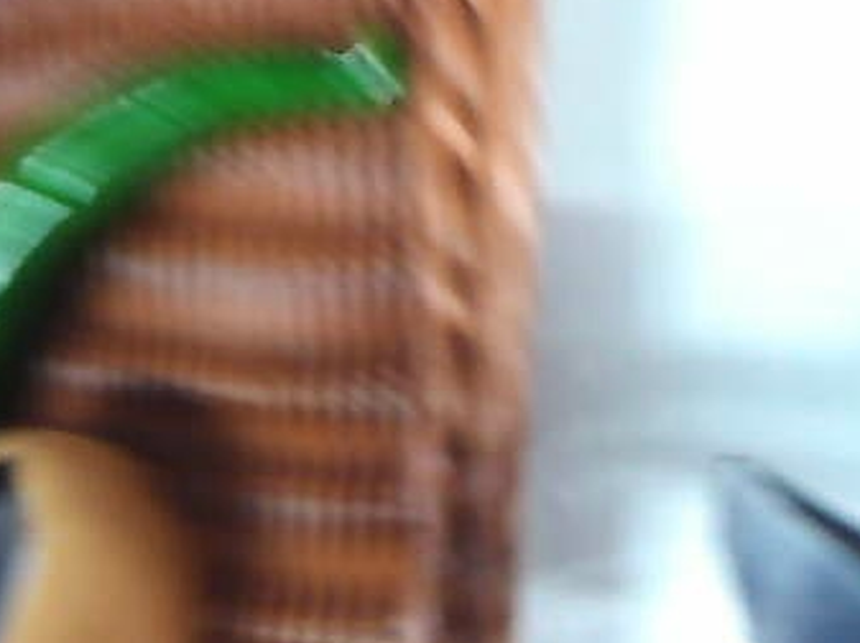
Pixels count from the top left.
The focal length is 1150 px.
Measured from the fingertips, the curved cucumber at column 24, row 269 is 12.7 centimeters away.
